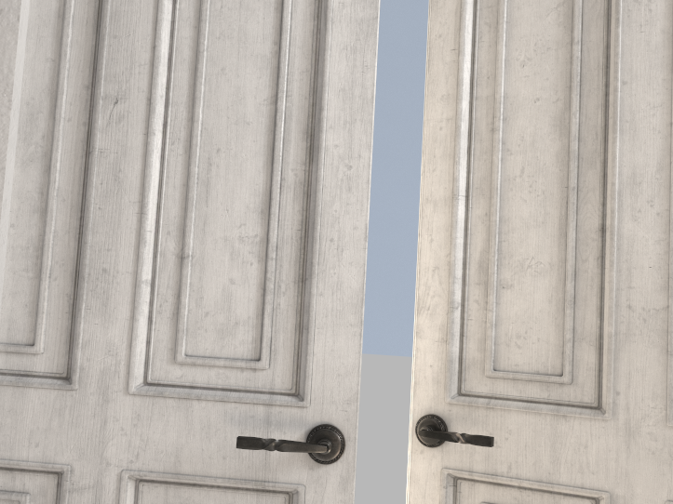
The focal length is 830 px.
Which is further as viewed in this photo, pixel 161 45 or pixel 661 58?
pixel 661 58

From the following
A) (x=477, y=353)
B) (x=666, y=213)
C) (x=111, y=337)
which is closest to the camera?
(x=111, y=337)

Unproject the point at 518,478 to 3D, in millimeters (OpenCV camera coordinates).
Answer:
(418, 521, 1933)

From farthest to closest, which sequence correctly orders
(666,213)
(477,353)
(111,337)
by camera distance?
1. (477,353)
2. (666,213)
3. (111,337)

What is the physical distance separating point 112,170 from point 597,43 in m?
1.16

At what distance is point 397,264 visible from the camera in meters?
42.9

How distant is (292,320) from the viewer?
1.72 m

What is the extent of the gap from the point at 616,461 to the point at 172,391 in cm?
97

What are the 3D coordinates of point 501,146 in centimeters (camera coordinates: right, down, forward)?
(40, -26, 205)

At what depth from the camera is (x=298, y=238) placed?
1.74 m

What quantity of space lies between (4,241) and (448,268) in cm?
105

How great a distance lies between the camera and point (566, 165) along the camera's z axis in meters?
1.98

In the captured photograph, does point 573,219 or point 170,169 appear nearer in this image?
point 170,169

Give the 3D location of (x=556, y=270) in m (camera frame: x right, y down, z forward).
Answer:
(0.51, 0.04, 1.97)

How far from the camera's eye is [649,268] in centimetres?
186

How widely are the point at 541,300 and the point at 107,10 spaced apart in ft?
3.91

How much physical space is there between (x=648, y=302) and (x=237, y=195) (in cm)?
93

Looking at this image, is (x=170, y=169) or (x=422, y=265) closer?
(x=170, y=169)

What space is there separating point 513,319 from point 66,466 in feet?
3.50

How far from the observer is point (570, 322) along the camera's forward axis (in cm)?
193

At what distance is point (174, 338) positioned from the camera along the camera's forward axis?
5.68ft

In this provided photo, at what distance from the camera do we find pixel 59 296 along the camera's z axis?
5.75 ft

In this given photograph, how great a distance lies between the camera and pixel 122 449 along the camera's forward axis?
66.7 inches
